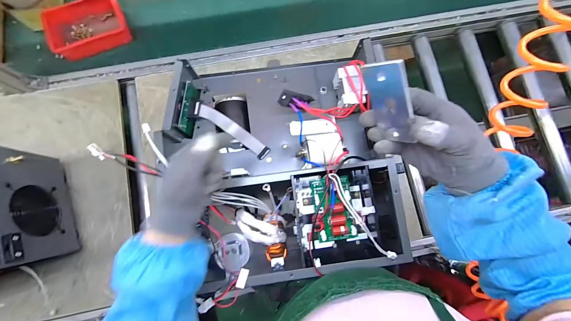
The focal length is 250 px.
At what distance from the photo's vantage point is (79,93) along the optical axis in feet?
2.367

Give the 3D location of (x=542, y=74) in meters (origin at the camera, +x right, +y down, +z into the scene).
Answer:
(0.879, -0.294, 0.852)

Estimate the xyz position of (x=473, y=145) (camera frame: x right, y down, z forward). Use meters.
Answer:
(0.185, -0.015, 0.245)

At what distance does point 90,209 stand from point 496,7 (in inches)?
51.09

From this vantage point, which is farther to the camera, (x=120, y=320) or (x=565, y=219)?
(x=565, y=219)

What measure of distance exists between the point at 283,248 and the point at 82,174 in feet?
1.861

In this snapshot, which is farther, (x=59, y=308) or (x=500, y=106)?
(x=59, y=308)

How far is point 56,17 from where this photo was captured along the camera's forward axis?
2.336 ft

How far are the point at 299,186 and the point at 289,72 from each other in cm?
26.0

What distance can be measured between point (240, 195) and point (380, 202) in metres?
0.273

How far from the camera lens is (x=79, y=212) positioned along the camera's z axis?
65.4 centimetres

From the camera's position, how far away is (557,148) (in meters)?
0.729

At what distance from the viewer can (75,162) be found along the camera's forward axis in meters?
0.666

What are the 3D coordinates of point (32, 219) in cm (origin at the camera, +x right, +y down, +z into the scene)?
(-52.9, 12.3, 53.1)

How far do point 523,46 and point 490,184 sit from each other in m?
0.198

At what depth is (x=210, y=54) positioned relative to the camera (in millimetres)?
736

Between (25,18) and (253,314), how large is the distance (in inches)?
39.07

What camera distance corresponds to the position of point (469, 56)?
0.795m

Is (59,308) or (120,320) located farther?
(59,308)

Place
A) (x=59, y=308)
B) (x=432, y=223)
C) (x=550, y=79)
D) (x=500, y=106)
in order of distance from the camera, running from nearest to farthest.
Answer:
1. (x=432, y=223)
2. (x=500, y=106)
3. (x=59, y=308)
4. (x=550, y=79)

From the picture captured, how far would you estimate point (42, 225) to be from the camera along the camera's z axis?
548 millimetres

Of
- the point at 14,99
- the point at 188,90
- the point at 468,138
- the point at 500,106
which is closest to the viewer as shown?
the point at 468,138

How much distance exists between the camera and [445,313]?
24.2cm
